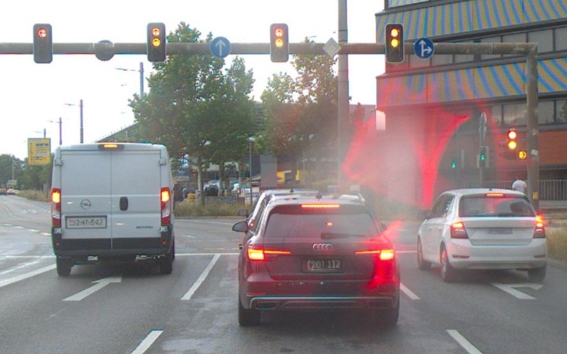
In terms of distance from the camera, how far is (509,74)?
60823mm

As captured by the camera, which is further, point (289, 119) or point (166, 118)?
point (166, 118)

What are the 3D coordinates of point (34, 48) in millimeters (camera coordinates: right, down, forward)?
(-6905, -3414, 28938)

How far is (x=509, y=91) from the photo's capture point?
199ft

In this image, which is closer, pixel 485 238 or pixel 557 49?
pixel 485 238

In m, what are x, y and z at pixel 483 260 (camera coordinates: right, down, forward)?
(3.14, 1.24, 15.99)

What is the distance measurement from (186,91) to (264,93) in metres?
8.31

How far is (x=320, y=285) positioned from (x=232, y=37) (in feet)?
63.2

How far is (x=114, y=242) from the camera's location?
58.3ft

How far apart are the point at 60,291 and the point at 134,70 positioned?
6644 cm

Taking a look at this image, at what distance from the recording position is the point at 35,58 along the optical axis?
94.6 feet

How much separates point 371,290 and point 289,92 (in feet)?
144

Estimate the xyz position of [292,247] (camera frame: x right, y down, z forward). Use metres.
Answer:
(0.09, 0.69, 10.60)

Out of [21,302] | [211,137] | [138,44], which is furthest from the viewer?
[211,137]

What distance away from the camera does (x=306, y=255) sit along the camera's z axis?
417 inches

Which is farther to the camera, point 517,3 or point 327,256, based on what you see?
point 517,3

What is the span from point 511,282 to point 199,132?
43.9 metres

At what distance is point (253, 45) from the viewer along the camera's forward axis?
2915 cm

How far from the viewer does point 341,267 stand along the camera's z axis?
34.8 feet

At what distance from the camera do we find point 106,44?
29174 mm

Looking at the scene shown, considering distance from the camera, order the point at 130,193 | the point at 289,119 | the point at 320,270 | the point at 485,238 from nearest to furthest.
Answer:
the point at 320,270, the point at 485,238, the point at 130,193, the point at 289,119

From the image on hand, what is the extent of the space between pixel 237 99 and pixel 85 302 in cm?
4762

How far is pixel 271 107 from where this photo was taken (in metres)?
51.8
